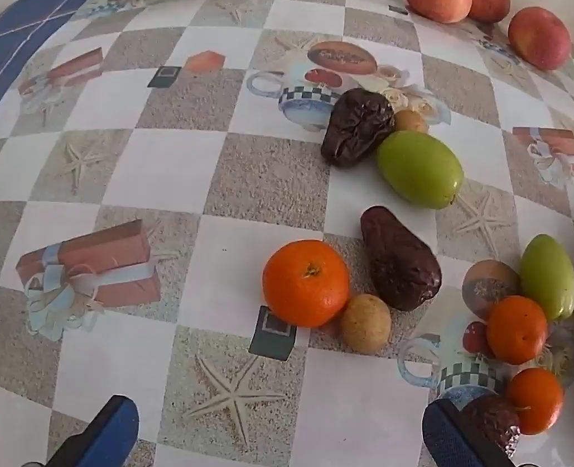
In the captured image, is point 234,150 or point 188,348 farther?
point 234,150

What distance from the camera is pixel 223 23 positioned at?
0.922 feet

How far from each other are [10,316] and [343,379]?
20.1 cm

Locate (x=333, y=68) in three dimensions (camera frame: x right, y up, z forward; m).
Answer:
(0.036, 0.130, 0.245)

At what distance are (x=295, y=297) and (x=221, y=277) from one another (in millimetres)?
49

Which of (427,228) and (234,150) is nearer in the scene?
(427,228)

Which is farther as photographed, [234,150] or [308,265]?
[234,150]

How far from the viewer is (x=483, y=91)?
9.49 inches

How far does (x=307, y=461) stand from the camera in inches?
5.07

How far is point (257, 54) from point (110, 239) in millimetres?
184

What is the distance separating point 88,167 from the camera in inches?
8.14

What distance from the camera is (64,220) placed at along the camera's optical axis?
0.188 meters

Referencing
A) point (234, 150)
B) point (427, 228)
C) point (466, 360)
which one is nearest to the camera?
point (466, 360)

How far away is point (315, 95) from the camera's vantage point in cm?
23.0

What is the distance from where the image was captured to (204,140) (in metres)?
0.213

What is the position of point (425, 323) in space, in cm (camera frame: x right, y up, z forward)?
(7.0, -4.3, 15.8)

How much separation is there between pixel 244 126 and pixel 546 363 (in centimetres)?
23.8

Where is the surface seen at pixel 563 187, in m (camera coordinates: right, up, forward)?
(0.215, 0.048, 0.204)

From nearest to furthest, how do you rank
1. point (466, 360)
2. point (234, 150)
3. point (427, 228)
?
point (466, 360) < point (427, 228) < point (234, 150)

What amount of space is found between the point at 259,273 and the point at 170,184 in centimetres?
8.0

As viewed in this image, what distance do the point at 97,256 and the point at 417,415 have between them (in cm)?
19.1

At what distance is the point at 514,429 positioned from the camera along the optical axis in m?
0.109

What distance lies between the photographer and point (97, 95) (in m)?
0.242
